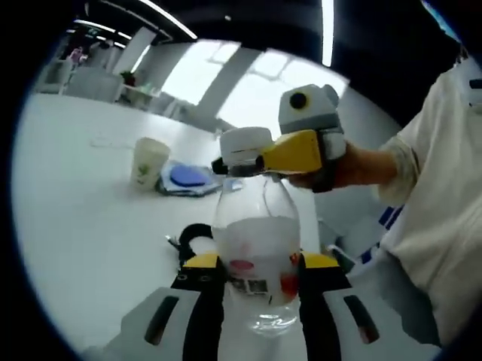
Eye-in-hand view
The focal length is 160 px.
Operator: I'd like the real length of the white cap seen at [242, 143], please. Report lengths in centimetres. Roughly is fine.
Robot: 3 centimetres.
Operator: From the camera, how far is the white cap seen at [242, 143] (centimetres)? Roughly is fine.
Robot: 8 centimetres.
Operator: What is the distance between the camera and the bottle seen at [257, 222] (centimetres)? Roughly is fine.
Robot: 8 centimetres.
